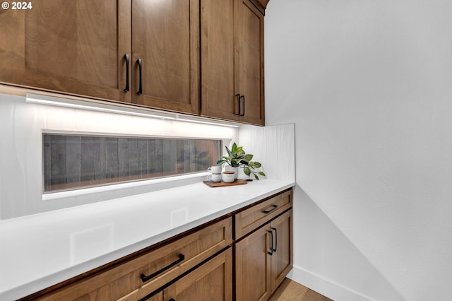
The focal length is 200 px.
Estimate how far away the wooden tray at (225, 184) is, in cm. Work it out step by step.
Opposite edges: (203, 183), (247, 182)
Real size ≈ 36.6 cm
Size in pixels = √((247 - 203)² + (183 - 182)²) = 44 px
Distance from the camera = focal length × real size / size in pixels = 200 × 36.6 / 44 = 166.4 cm
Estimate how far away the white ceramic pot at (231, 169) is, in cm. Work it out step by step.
Opposite edges: (223, 171), (238, 171)
Real size ≈ 13.7 cm
Size in pixels = 238 - 223 = 15 px
Distance from the camera = focal length × real size / size in pixels = 200 × 13.7 / 15 = 182.7 cm
